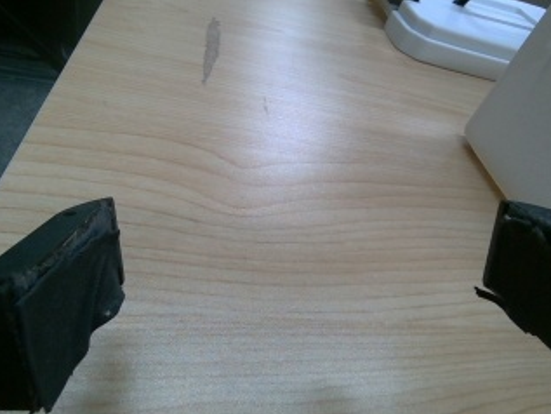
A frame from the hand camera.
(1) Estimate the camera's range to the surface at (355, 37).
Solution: approximately 31.3 cm
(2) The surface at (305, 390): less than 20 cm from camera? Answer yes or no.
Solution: yes
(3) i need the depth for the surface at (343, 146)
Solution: approximately 20.1 cm
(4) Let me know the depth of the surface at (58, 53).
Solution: approximately 101.7 cm
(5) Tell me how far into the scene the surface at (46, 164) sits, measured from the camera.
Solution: approximately 14.2 cm
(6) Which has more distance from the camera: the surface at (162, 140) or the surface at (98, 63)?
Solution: the surface at (98, 63)
